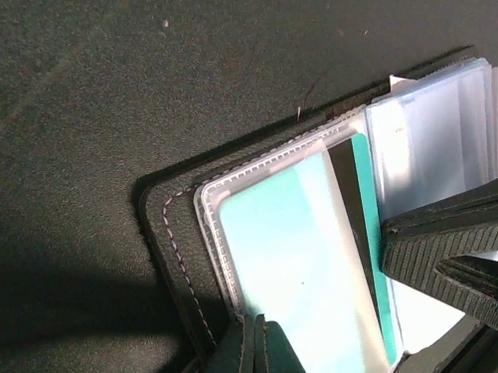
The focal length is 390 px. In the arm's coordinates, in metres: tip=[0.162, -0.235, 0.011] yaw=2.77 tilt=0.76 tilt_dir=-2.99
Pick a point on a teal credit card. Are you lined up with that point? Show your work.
Teal credit card: at (290, 263)
Going straight down, the gripper lands at: (237, 332)
Offset right in the image: about 0.012 m
Offset up in the image: about 0.018 m
Image right, in the arm's axes = (cos(yaw), sin(yaw)) = (cos(2.77), sin(2.77)) = (-0.932, 0.363)
Image up, in the arm's axes = (-sin(yaw), cos(yaw)) = (-0.363, -0.932)
Move = offset right * image right + offset up * image up = 0.012 * (-0.932, 0.363) + 0.018 * (-0.363, -0.932) = (-0.018, -0.012) m
Goal = tip + move = (0.162, -0.235) + (-0.018, -0.012) = (0.144, -0.247) m
Distance to move = sqrt((-0.018)^2 + (-0.012)^2) = 0.022 m
Lined up (within 0.02 m)? 0.022 >= 0.02, so no
